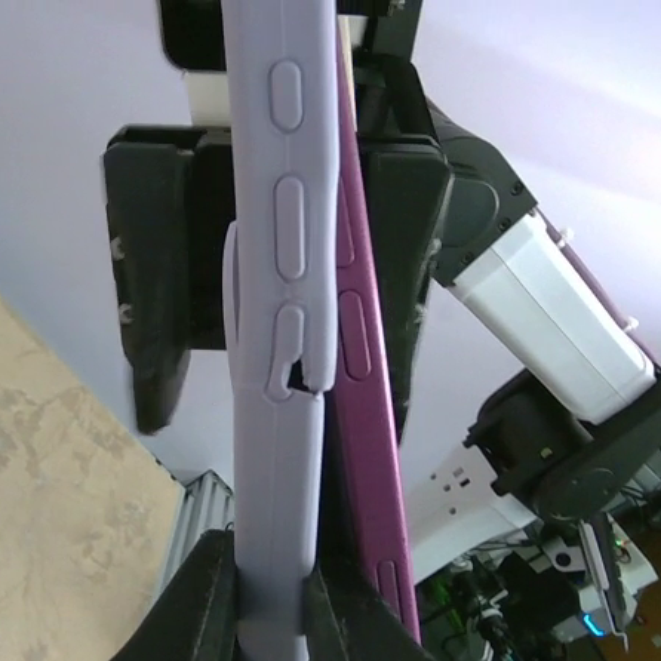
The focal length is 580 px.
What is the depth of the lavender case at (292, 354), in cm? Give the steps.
Real span ≈ 1.3 cm
Edge pixels: (229, 356), (336, 354)
Span in pixels = √((336 − 229)² + (356 − 354)²) = 107 px
Depth = focal length × real span ÷ span in pixels = 580 × 1.3 ÷ 107 = 7.0 cm
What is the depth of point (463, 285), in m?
0.29
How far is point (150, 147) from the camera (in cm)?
14.1
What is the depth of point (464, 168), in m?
0.25
